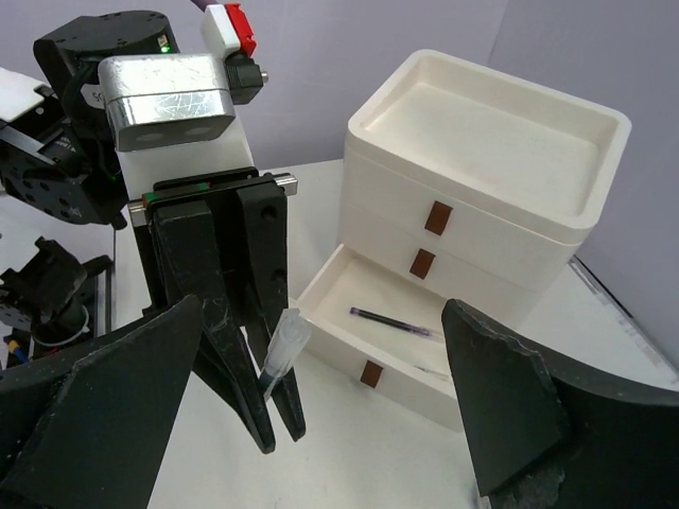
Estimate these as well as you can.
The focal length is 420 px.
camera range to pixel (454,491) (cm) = 46
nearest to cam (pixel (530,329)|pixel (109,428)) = pixel (109,428)
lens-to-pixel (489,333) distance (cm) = 11
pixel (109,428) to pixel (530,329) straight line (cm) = 61
